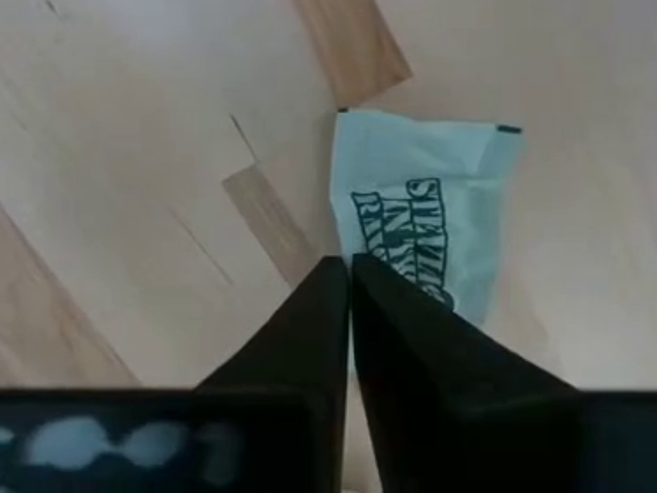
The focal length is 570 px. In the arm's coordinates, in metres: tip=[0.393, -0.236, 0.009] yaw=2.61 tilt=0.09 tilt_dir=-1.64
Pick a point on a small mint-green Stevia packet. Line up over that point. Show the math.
Small mint-green Stevia packet: at (425, 219)
Going straight down, the gripper lands at: (353, 269)
Error right in the image ≈ 0.013 m
Error up in the image ≈ 0.013 m
Image right, in the arm's axes = (cos(yaw), sin(yaw)) = (cos(2.61), sin(2.61)) = (-0.862, 0.507)
Image up, in the arm's axes = (-sin(yaw), cos(yaw)) = (-0.507, -0.862)
Move = error right × image right + error up × image up = 0.013 × (-0.862, 0.507) + 0.013 × (-0.507, -0.862) = (-0.018, -0.005) m
Goal = tip + move = (0.393, -0.236) + (-0.018, -0.005) = (0.375, -0.241) m
Length of the move = √((-0.018)² + (-0.005)²) = 0.019 m
Lined up to begin with (within 0.02 m)? 0.019 < 0.02, so yes
